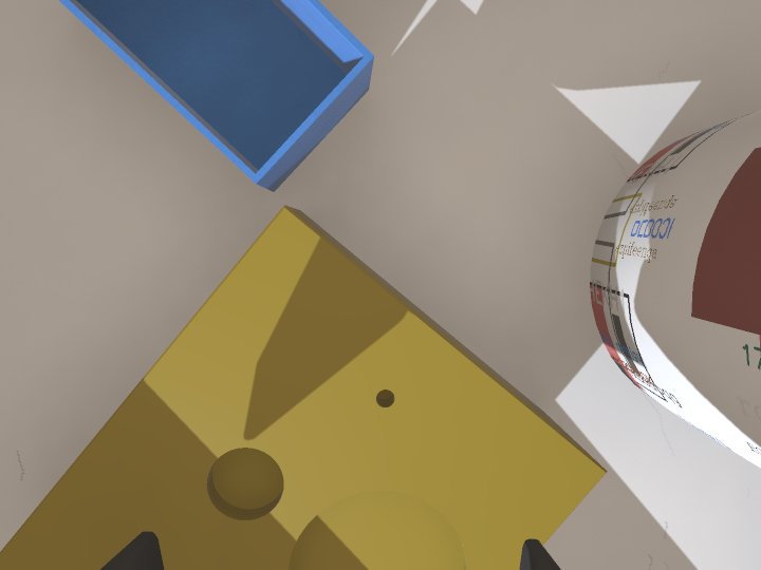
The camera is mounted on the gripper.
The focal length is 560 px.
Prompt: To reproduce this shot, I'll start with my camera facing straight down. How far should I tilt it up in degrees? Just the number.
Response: 7

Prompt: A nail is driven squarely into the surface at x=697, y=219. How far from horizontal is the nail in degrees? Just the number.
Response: 1

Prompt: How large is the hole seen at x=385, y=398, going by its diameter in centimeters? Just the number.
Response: 0.5

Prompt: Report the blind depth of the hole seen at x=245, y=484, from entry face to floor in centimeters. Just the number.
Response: 0.6

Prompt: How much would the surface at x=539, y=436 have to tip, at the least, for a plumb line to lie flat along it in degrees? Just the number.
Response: 90

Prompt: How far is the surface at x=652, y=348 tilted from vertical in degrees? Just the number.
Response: 2

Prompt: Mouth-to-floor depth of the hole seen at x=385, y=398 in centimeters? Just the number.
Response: 0.7

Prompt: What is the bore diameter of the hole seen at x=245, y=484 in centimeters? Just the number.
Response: 2.0

